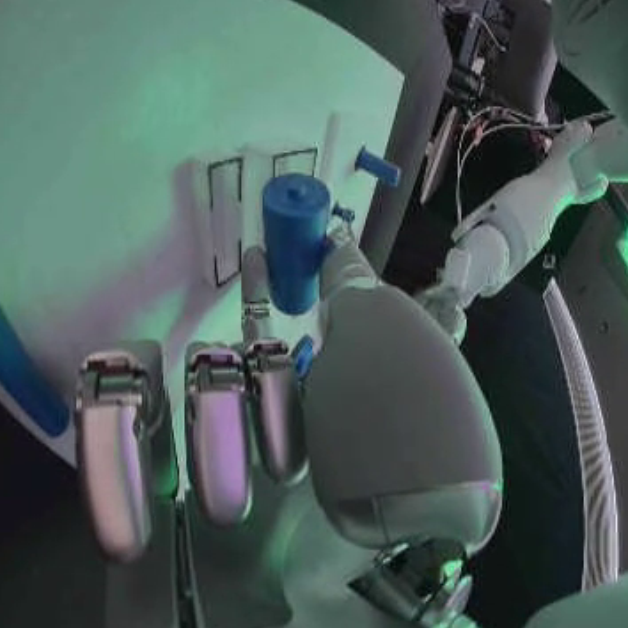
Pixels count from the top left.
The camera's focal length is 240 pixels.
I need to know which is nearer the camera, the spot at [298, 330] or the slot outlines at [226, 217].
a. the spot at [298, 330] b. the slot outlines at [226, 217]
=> b. the slot outlines at [226, 217]
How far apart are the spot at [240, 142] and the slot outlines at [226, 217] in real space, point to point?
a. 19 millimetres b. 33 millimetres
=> b. 33 millimetres
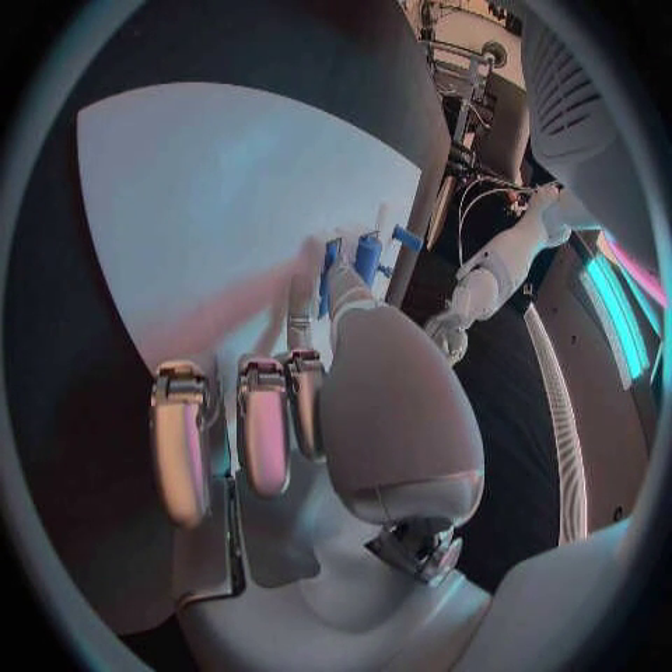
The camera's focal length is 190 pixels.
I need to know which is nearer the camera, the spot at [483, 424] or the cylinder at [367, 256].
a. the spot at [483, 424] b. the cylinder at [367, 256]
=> b. the cylinder at [367, 256]
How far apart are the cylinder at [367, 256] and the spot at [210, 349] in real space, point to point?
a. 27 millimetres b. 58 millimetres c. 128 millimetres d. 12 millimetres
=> c. 128 millimetres
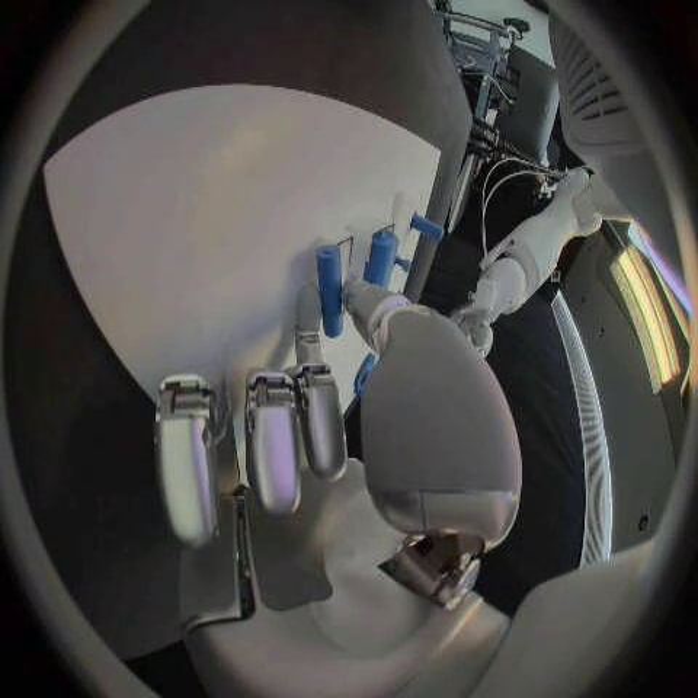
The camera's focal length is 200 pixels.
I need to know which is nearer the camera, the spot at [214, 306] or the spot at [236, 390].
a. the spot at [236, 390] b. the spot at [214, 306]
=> b. the spot at [214, 306]
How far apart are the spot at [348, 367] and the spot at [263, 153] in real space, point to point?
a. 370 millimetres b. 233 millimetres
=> b. 233 millimetres
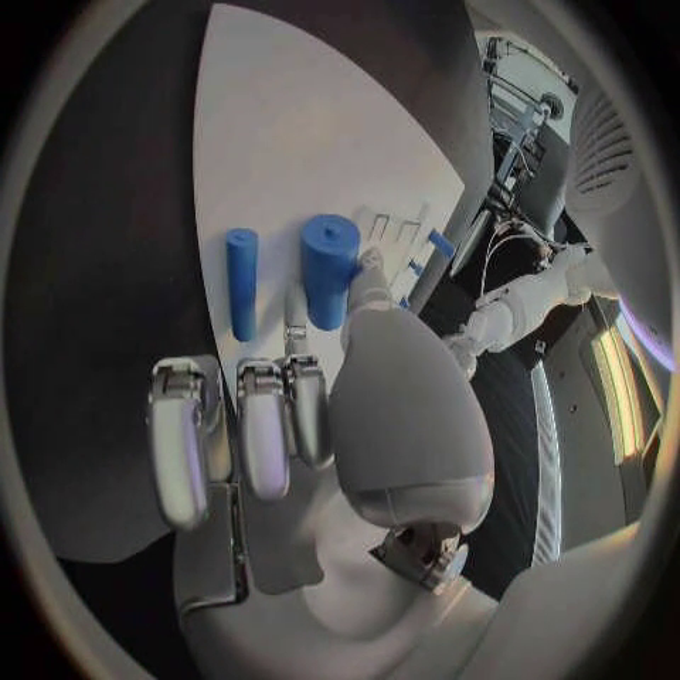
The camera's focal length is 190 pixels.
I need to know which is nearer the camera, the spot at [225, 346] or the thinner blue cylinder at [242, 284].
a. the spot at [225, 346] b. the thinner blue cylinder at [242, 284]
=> b. the thinner blue cylinder at [242, 284]
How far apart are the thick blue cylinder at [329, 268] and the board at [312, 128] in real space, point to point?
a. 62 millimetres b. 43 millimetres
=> a. 62 millimetres
